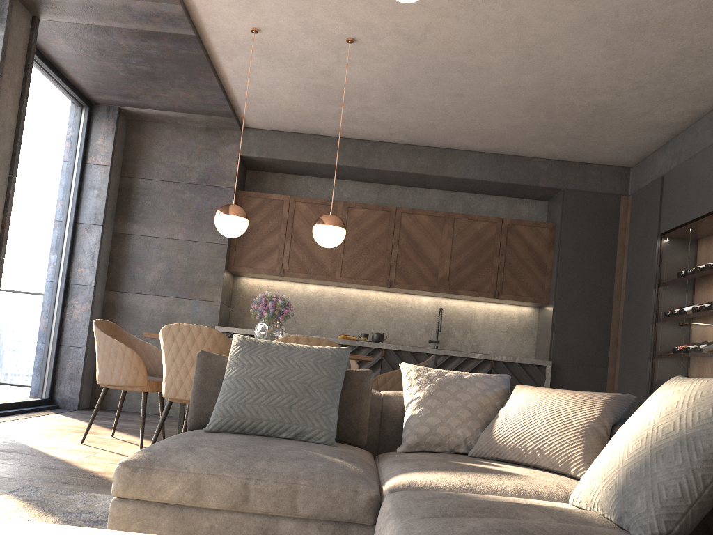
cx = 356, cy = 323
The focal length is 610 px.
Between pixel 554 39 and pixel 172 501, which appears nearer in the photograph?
pixel 172 501

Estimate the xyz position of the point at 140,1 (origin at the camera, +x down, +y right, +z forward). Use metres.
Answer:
(-2.19, -1.47, 4.18)

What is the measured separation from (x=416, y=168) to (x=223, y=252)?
2.18m

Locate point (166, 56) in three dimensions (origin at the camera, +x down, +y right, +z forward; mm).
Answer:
(-2148, -1528, 4934)

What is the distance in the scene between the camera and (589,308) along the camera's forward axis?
6289mm

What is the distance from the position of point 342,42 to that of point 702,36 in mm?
2425

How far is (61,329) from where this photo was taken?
594cm

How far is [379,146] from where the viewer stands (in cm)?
641

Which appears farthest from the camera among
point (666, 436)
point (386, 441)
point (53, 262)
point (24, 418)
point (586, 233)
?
point (586, 233)

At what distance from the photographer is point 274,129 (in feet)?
21.0

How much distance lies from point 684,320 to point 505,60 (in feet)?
8.40

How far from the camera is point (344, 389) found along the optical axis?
266 centimetres

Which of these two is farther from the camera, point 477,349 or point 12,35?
point 477,349

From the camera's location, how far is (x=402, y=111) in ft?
18.4

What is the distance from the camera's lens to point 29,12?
4.48 metres

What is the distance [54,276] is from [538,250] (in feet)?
15.8

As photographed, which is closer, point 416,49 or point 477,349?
point 416,49

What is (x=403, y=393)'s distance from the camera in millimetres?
2745

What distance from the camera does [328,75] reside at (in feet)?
16.7

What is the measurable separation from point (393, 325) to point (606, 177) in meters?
2.71

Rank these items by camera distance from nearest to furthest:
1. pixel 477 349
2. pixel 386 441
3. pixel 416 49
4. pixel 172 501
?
pixel 172 501 → pixel 386 441 → pixel 416 49 → pixel 477 349

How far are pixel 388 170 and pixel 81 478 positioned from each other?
4.43m

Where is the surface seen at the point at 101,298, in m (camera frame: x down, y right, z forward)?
(-0.26, -2.59, 6.23)
